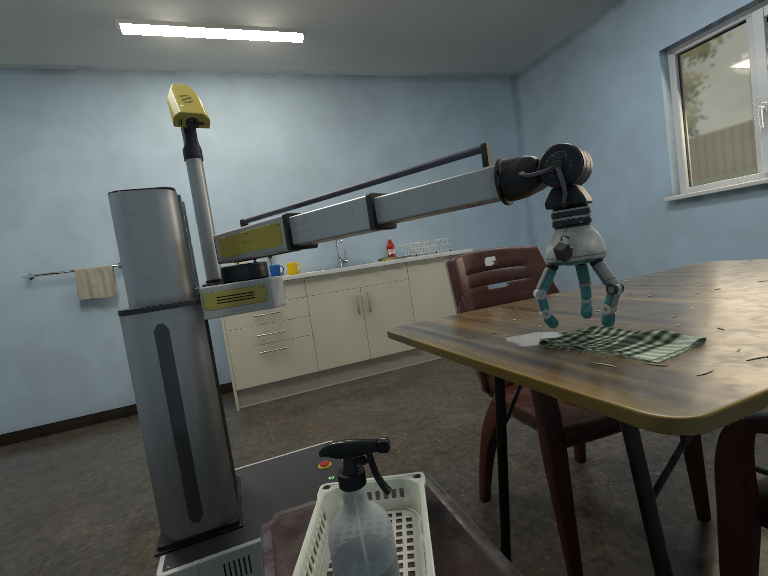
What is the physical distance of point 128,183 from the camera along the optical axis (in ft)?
10.487

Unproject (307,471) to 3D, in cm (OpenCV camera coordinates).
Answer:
(-26.2, 62.9, 140.8)

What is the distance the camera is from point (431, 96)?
410.5cm

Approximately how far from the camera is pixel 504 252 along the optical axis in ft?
5.472

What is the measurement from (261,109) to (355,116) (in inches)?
33.28

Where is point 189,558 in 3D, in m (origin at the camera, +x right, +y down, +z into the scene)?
(-0.496, 0.690, 1.046)

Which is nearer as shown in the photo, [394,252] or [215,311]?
[215,311]

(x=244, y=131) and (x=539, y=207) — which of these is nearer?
(x=244, y=131)

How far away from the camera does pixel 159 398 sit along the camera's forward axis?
1076mm

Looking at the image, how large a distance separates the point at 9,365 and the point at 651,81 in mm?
5180

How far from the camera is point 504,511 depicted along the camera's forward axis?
3.346 ft

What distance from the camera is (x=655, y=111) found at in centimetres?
311.9

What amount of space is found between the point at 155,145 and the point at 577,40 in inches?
146.06

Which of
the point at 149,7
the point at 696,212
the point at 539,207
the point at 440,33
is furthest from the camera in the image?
the point at 539,207

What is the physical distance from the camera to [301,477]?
4.505 feet

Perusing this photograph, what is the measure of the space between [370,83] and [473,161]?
129.2cm

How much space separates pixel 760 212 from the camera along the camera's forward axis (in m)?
2.616

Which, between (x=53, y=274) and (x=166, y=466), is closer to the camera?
(x=166, y=466)

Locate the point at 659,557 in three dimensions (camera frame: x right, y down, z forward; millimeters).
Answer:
(420, 410, 625)

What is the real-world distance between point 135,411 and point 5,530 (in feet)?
4.828

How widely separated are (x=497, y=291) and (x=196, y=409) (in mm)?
1123

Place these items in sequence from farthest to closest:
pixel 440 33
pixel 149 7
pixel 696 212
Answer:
pixel 440 33
pixel 696 212
pixel 149 7

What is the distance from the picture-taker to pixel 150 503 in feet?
6.044
